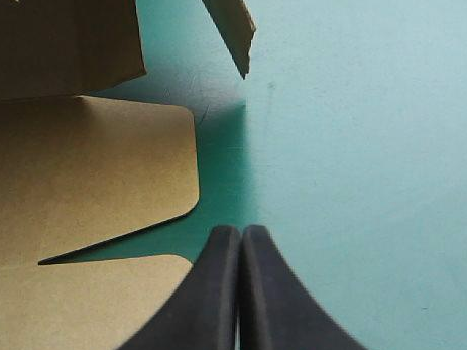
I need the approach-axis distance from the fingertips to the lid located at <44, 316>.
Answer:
It's 12.1 centimeters.
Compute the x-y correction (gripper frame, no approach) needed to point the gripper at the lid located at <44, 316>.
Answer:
Go 10.7 centimeters to the left and 12.2 centimeters down.
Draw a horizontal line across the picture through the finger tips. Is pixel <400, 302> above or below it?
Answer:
In the picture, pixel <400, 302> is below the finger tips.
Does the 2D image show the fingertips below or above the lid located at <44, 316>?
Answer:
In the 2D image, the fingertips are above the lid located at <44, 316>.
